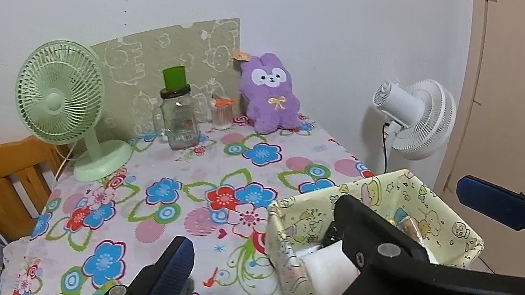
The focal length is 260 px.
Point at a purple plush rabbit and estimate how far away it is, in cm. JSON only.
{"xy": [265, 86], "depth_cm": 60.5}
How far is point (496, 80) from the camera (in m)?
0.795
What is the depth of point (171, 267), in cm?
9.2
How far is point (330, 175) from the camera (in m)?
0.481
